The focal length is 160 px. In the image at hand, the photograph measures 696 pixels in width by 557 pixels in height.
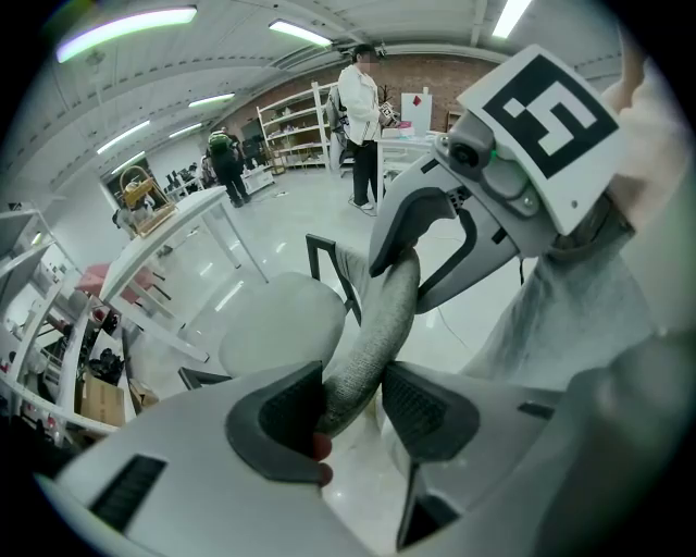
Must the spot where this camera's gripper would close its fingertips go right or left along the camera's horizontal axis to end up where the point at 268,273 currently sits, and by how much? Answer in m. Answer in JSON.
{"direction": "left", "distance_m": 0.643}

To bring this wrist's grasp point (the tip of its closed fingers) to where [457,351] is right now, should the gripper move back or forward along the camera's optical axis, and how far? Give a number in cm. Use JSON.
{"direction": "forward", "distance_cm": 69.4}

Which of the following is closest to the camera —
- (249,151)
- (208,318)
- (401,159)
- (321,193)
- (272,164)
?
(208,318)

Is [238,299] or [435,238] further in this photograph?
[435,238]

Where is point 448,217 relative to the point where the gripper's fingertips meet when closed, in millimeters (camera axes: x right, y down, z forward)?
(105, -125, 52)

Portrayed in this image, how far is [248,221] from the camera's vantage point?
2.10 metres

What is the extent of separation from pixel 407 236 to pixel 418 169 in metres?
0.06

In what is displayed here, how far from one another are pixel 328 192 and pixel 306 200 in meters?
0.41

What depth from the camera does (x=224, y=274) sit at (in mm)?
1387

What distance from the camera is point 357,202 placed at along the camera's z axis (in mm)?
1908

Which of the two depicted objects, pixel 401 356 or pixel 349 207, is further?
pixel 349 207

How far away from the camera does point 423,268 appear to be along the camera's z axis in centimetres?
121.3

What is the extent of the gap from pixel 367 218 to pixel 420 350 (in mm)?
1445

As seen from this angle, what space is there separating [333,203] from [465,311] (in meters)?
1.96

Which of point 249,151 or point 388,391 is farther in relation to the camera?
point 249,151

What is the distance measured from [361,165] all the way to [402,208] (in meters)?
1.87

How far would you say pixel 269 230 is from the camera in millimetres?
1828

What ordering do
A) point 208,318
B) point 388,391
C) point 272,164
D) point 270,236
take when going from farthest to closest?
point 272,164 > point 270,236 > point 208,318 > point 388,391

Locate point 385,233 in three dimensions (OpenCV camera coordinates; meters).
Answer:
(0.032, -0.041, 0.138)

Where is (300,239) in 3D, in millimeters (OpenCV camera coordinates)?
(-495, -413, 1606)

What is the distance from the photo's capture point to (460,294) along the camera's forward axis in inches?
40.84

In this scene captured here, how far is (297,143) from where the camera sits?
3.46 m

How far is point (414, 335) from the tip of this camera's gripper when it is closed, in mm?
915

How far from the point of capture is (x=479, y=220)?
9.8 cm

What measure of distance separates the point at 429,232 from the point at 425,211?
159.7 centimetres

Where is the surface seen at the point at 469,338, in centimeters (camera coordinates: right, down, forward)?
(73.4, 36.0, 83.8)

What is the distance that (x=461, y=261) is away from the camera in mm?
112
